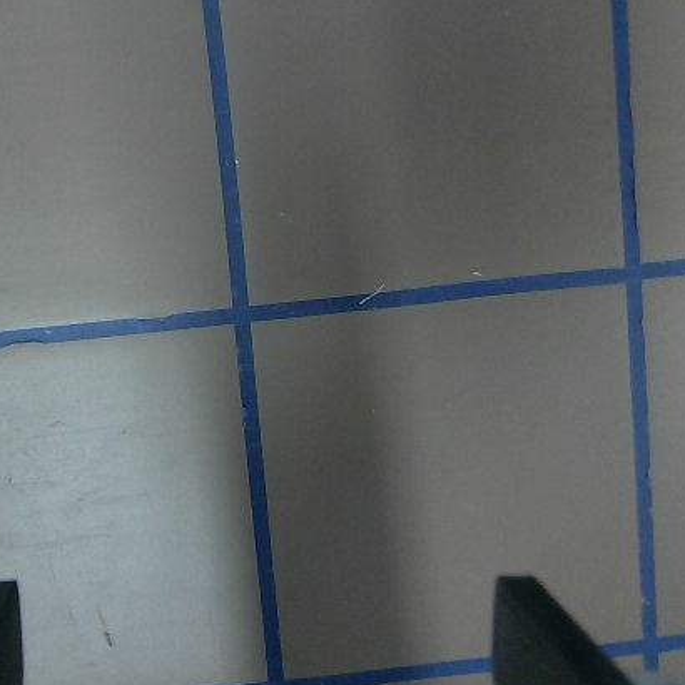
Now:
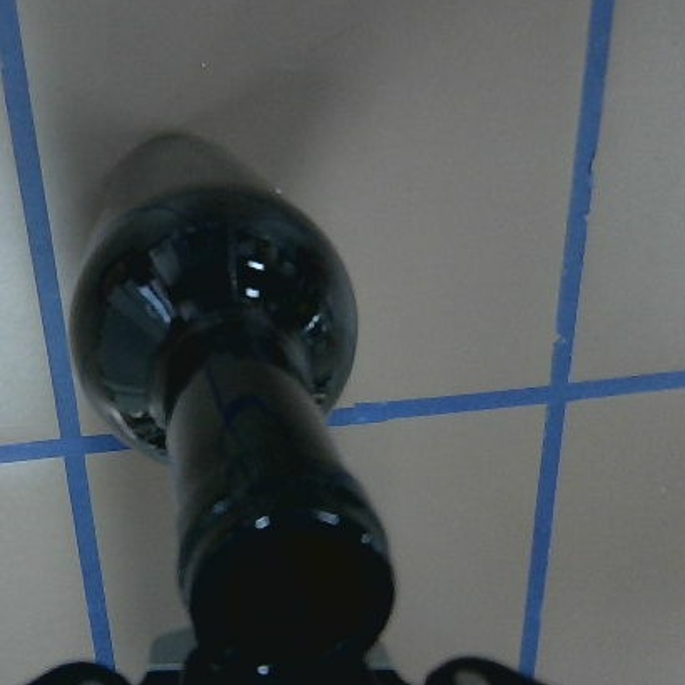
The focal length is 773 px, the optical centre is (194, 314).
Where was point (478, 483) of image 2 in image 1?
out of view
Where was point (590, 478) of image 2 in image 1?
out of view
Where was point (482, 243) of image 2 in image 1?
[576, 528]
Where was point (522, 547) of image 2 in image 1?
out of view
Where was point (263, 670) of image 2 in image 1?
out of view
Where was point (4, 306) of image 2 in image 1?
[233, 576]
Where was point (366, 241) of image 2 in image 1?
[492, 528]
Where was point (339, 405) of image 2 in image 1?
[480, 655]
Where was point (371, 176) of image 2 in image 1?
[492, 482]
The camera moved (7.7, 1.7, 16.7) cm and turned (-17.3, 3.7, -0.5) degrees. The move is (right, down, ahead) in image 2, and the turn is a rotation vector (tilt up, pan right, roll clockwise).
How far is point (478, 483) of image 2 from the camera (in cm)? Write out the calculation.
In image 1: out of view, so can't triangulate
Depth ~ 39.9 cm
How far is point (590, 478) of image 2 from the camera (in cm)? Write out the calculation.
In image 1: out of view, so can't triangulate
Depth ~ 40.3 cm
